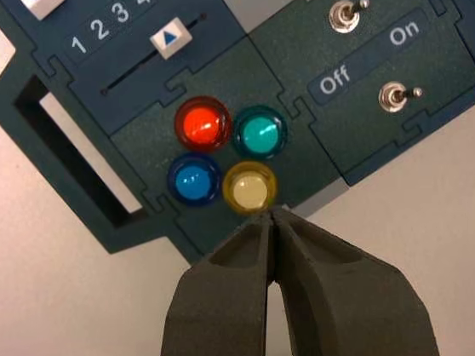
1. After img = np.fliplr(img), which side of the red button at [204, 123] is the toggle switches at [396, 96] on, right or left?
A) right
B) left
B) left
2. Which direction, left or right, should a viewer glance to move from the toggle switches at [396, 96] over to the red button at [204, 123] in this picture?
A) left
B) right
A) left
